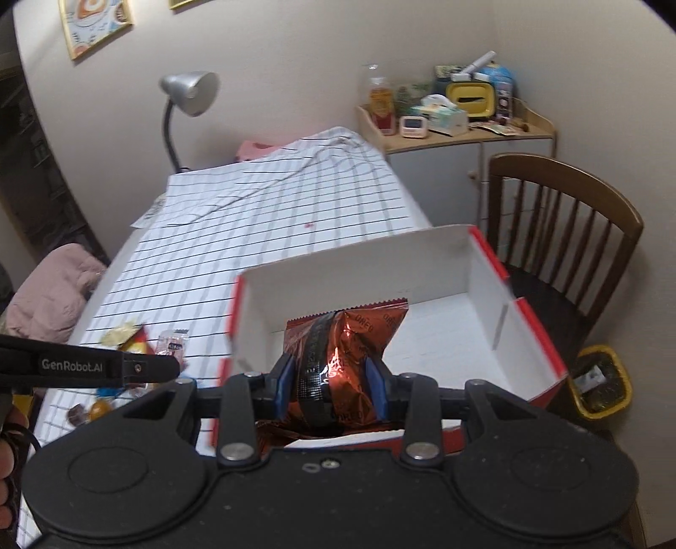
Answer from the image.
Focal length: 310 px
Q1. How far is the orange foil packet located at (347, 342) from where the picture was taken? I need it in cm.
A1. 12.7 centimetres.

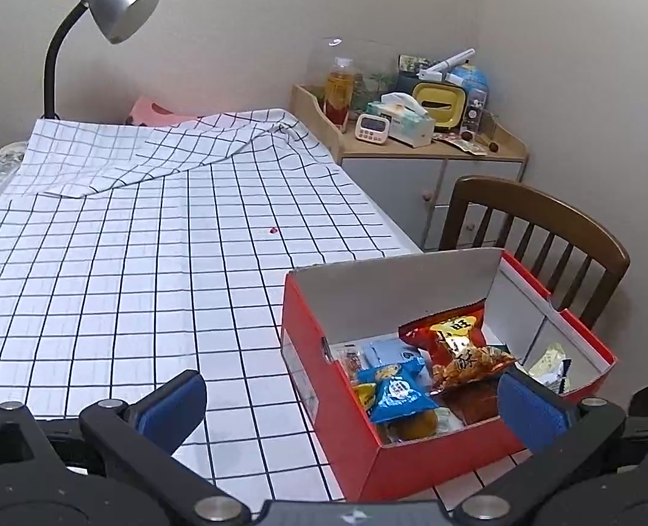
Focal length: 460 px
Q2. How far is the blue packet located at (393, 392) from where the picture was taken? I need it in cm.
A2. 39.6 centimetres.

